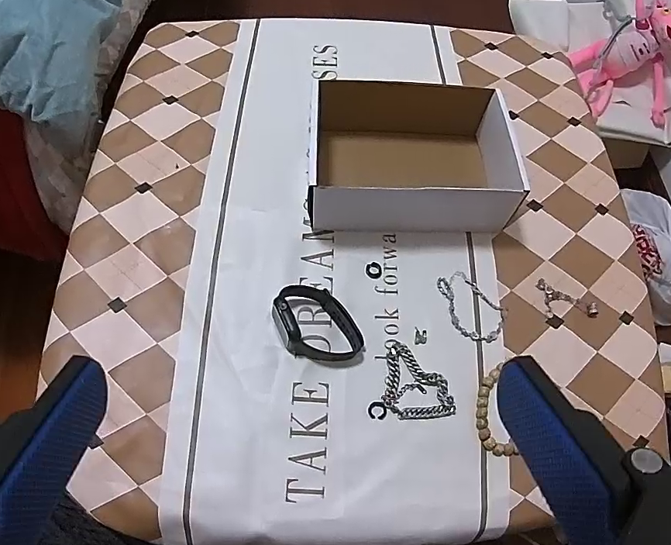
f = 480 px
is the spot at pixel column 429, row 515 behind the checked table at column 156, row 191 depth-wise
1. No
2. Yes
1. No

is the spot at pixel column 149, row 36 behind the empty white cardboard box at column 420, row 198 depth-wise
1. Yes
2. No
1. Yes

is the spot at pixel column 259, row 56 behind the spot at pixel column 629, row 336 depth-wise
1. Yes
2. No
1. Yes

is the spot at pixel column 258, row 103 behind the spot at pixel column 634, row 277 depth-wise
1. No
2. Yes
2. Yes

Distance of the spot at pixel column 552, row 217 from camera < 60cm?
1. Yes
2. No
1. Yes

